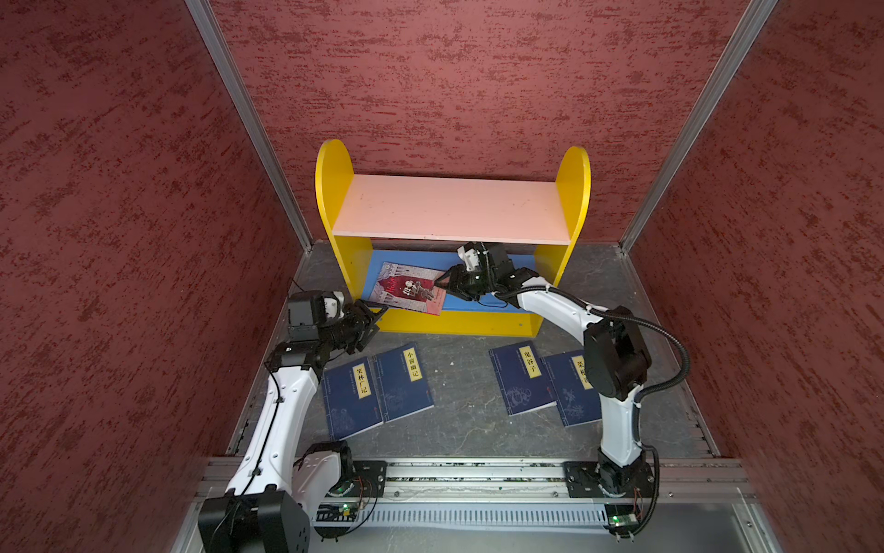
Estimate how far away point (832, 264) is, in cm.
59.4
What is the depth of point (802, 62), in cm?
64.6
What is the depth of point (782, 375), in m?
0.68
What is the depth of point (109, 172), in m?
0.54
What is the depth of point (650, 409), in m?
0.87
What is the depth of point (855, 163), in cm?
56.2
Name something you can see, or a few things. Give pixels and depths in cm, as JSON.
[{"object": "aluminium base rail", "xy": [410, 478], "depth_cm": 76.7}]
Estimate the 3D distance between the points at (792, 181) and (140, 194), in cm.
123.9
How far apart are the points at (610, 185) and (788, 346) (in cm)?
61.5
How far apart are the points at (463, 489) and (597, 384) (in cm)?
41.2
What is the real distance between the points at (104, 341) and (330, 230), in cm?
39.7
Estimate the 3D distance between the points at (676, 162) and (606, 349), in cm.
78.3
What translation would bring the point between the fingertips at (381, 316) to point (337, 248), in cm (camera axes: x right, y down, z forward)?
-8.0, -15.7, -7.4
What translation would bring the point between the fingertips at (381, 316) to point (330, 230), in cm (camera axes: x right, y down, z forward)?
-7.9, -19.1, -11.3
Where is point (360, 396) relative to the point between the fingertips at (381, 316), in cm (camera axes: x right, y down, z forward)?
-6.9, 21.5, 7.2
